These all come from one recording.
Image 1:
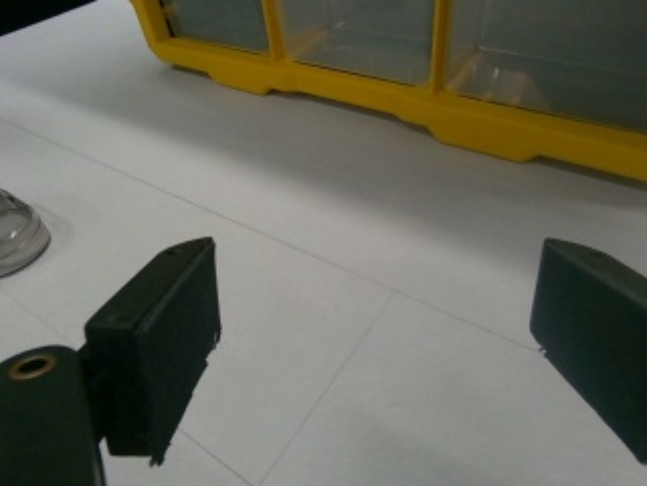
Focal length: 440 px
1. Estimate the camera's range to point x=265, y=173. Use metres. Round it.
0.26 metres
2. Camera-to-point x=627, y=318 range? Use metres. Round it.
0.07 metres
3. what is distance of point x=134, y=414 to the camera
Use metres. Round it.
0.07 metres
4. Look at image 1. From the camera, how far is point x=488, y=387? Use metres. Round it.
0.15 metres
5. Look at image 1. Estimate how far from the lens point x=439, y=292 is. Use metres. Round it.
0.19 metres
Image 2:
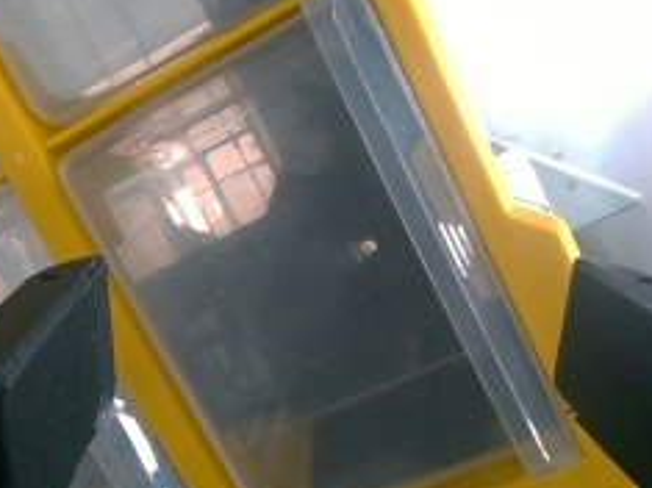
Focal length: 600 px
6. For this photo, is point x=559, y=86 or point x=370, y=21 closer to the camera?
Point x=370, y=21
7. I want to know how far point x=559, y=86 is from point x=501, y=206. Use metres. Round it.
2.72 metres
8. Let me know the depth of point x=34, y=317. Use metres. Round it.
0.08 metres
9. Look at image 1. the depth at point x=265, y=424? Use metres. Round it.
0.15 metres
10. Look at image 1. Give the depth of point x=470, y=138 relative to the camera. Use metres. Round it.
0.25 metres
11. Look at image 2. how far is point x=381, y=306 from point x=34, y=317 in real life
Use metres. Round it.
0.08 metres
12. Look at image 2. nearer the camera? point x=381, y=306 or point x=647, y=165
Point x=381, y=306
